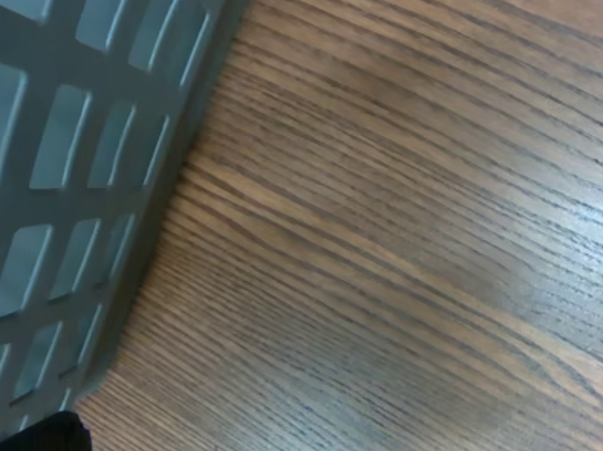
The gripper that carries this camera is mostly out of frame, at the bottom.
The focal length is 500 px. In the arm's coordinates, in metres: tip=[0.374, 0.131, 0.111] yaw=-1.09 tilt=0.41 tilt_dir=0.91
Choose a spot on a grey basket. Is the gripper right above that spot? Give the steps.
Grey basket: at (35, 87)
Going straight down, the gripper lands at: (400, 322)
Error right in the picture ≈ -0.083 m
Error up in the picture ≈ 0.074 m
Picture right, in the arm's axes = (cos(yaw), sin(yaw)) = (cos(-1.09), sin(-1.09)) = (0.462, -0.887)
Picture up, in the arm's axes = (-sin(yaw), cos(yaw)) = (0.887, 0.462)
Move = error right * picture right + error up * picture up = -0.083 * (0.462, -0.887) + 0.074 * (0.887, 0.462) = (0.027, 0.108) m
New position = tip + move = (0.374, 0.131) + (0.027, 0.108) = (0.401, 0.239) m
Distance to move = sqrt(0.027^2 + 0.108^2) = 0.111 m
Lined up (within 0.02 m)? 0.111 >= 0.02, so no
